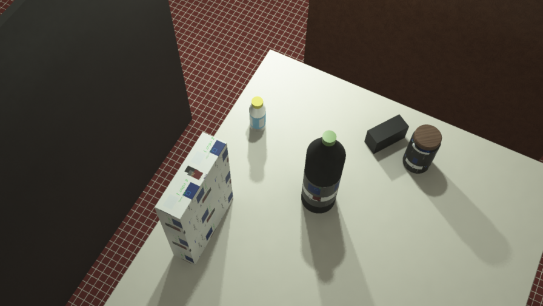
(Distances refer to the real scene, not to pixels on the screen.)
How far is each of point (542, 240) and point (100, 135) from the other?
1249 millimetres

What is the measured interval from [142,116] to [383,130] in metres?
0.846

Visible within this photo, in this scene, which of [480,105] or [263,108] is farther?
[480,105]

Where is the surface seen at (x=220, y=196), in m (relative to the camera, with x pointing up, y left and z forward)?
(-0.101, 0.120, 1.416)

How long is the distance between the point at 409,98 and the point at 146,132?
3.055 feet

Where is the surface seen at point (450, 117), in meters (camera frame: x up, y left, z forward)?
(0.124, -0.628, 2.121)

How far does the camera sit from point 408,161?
1554 millimetres

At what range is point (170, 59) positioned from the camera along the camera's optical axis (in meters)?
2.027

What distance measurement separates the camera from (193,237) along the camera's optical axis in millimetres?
1347

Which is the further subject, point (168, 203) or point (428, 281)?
point (428, 281)

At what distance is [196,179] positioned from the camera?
124.6 cm

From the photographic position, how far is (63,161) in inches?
65.86

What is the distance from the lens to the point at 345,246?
1.484m

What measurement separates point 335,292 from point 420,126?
45.4 centimetres

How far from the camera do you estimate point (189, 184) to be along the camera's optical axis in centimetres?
124.0

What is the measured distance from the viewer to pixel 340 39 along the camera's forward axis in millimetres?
2065

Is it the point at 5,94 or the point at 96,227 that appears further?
the point at 96,227
